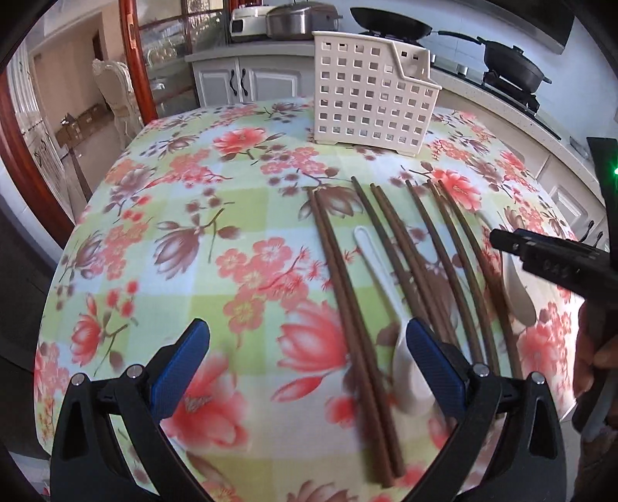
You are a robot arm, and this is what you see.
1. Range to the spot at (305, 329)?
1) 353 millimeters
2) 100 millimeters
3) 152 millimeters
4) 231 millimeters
3
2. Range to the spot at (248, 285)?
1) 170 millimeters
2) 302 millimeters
1
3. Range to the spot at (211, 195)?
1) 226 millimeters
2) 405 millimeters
1
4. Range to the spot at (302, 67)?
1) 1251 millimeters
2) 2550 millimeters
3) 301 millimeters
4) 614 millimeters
4
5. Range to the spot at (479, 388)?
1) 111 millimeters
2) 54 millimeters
2
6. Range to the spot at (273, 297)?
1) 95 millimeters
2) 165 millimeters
2
